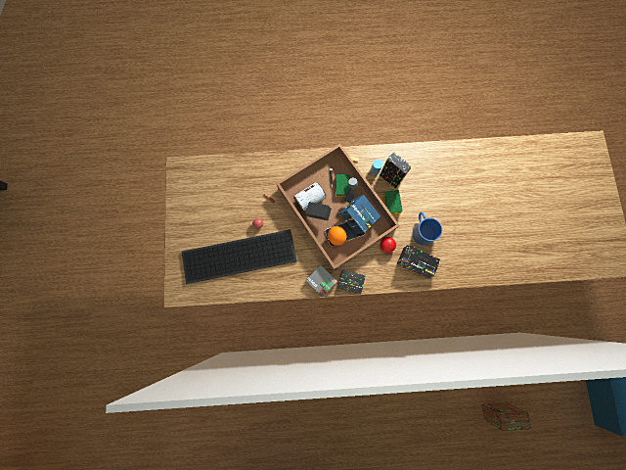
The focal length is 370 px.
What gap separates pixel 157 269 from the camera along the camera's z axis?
2.38 meters

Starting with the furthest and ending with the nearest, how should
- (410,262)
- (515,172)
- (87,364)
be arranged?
(87,364) → (515,172) → (410,262)

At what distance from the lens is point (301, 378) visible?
1.21 metres

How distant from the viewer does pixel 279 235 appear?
1444 mm

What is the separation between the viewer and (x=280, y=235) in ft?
4.75

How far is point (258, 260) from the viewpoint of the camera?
56.04 inches

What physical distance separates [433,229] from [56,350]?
234.6cm

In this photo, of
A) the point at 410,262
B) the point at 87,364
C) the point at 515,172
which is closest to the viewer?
the point at 410,262

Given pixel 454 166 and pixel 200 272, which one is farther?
pixel 454 166

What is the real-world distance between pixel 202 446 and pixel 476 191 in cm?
205.0

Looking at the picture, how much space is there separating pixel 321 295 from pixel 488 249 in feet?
2.25

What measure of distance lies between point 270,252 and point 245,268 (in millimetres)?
116

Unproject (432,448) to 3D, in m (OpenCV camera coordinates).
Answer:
(0.706, 1.259, 2.167)

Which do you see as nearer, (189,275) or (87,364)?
(189,275)

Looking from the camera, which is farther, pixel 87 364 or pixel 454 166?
pixel 87 364

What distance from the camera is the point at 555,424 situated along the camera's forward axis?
219.4cm

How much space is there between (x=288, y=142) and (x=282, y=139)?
47 millimetres

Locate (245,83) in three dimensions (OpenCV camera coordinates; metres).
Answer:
(-0.483, -1.090, 2.654)

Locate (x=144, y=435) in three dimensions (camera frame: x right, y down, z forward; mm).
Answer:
(-1001, 1187, 2183)

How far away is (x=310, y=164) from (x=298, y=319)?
119.1cm

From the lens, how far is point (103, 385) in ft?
7.35

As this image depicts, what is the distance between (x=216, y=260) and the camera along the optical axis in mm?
1427

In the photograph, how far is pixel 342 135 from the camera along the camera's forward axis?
2.57 metres
